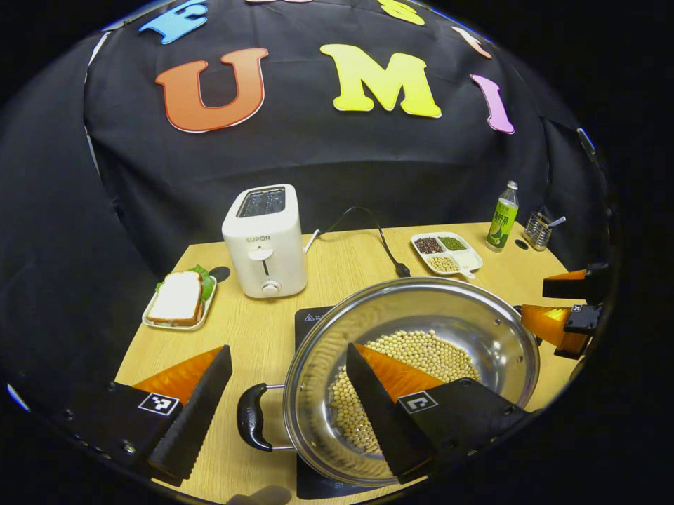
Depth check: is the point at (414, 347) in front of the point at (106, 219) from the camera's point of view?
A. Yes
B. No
A
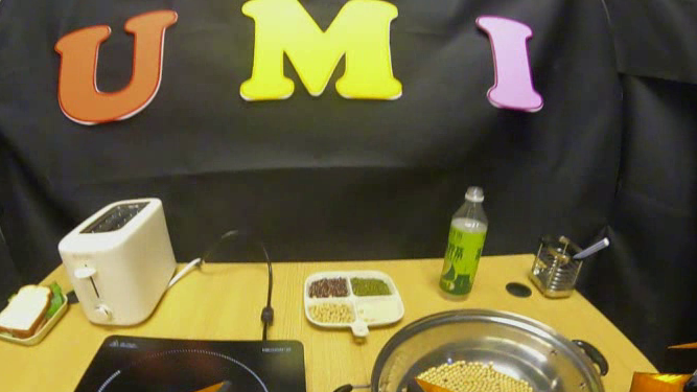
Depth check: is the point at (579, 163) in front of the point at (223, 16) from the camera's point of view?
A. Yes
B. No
B
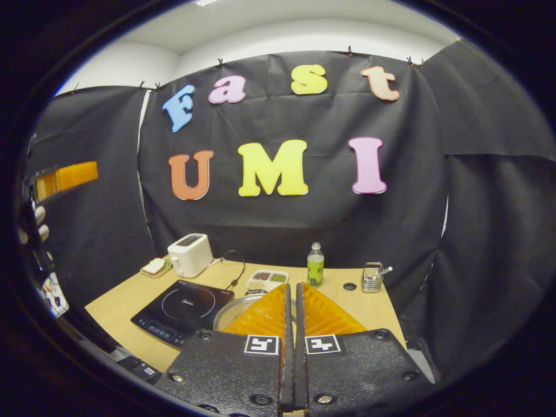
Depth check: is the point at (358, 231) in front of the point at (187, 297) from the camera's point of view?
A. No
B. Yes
A
